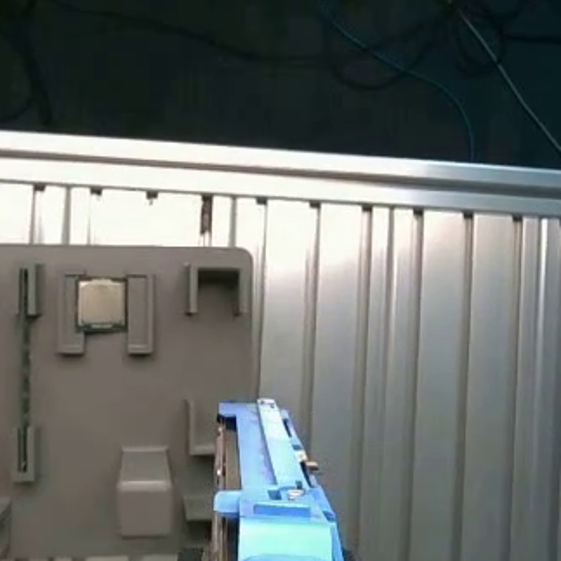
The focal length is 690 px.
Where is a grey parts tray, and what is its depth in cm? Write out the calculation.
Position in the image: (99, 355)
Edge pixels: (104, 247), (104, 554)
Size in pixels = 554 - 247 = 307 px
Actual size ≈ 21.6 cm
Depth = focal length · actual size / size in pixels = 690 · 21.6 / 307 = 48.5 cm
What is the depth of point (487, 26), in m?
1.40
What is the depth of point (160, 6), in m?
1.33
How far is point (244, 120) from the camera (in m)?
1.35
